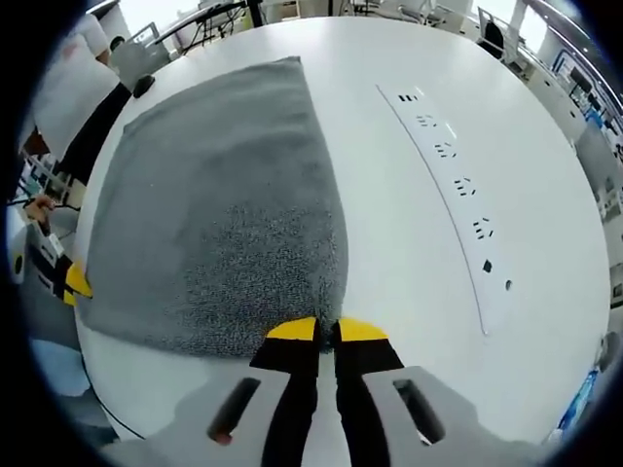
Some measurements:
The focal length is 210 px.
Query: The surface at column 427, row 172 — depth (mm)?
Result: 157 millimeters
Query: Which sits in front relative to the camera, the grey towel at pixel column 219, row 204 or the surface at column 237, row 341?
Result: the surface at column 237, row 341
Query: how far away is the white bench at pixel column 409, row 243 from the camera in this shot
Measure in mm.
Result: 138 millimeters
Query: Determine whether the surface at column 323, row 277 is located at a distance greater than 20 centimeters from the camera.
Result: nope
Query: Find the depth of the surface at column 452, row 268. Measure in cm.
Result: 13.0 centimeters
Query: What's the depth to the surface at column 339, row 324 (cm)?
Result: 9.9 centimeters
